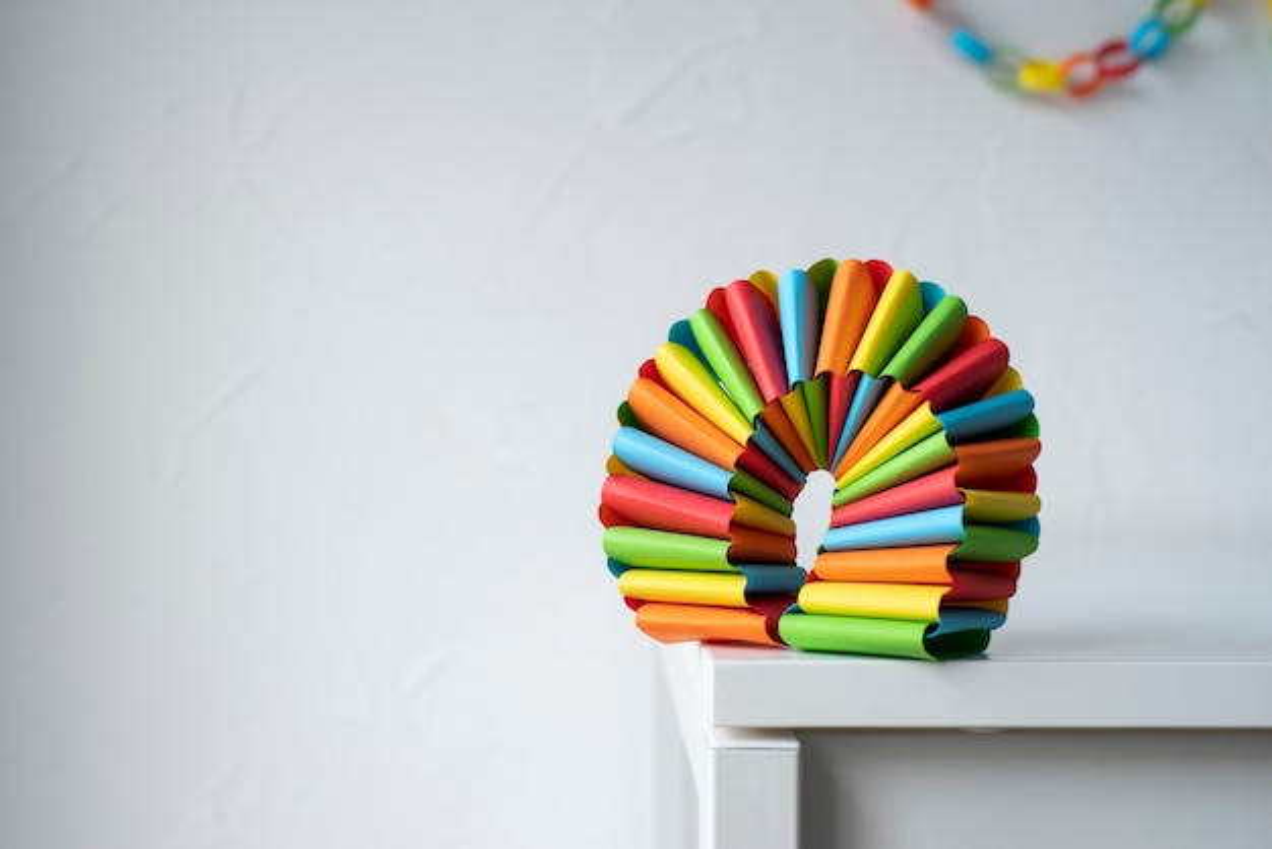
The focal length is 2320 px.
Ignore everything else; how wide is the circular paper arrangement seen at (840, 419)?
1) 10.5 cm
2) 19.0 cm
2
